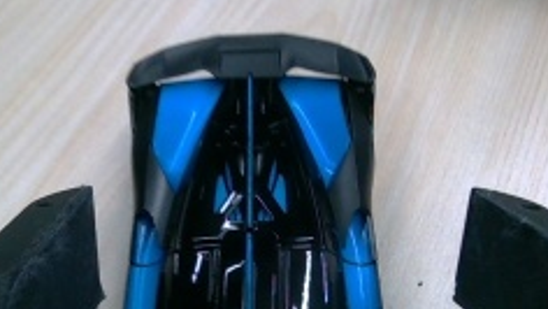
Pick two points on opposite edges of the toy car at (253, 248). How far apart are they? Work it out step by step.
True size ≈ 5.9 cm
Opposite edges: (133, 248), (372, 248)
Size in pixels = 372 − 133 = 239 px
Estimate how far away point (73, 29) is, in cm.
19.3
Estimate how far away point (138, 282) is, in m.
0.123
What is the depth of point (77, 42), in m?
0.190
